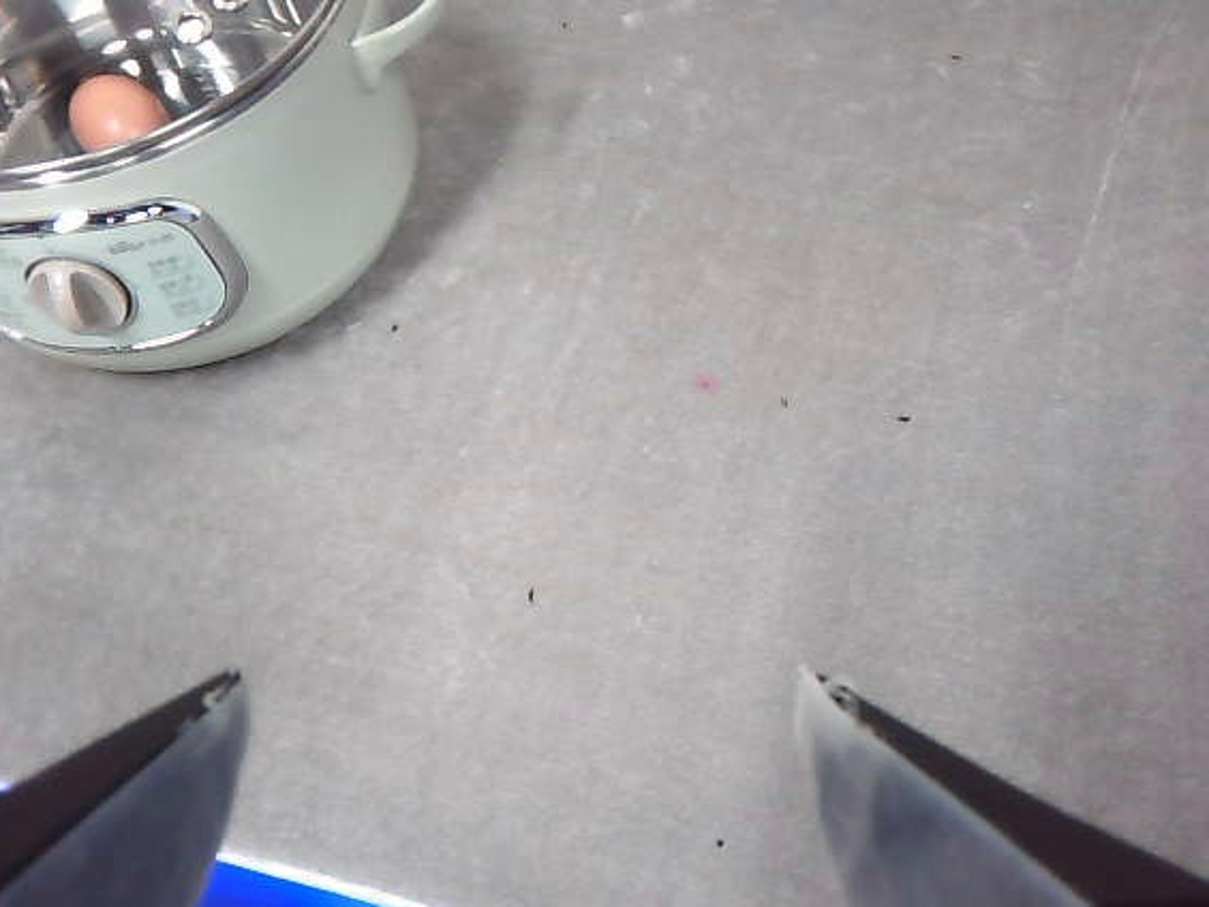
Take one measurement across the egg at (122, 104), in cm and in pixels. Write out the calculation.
Real span: about 4.1 cm
Endpoints: (71, 123), (154, 93)
Apparent span = sqrt((154 - 71)^2 + (123 - 93)^2) = 88 px
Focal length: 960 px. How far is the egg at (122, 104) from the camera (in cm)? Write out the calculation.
Depth = focal length * real span / apparent span = 960 * 4.1 / 88 = 44.7 cm
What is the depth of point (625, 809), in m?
0.37
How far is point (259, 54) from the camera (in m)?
0.49
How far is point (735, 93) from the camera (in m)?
0.54
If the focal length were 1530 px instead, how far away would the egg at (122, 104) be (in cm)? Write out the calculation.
Depth = focal length * real span / apparent span = 1530 * 4.1 / 88 = 71.3 cm
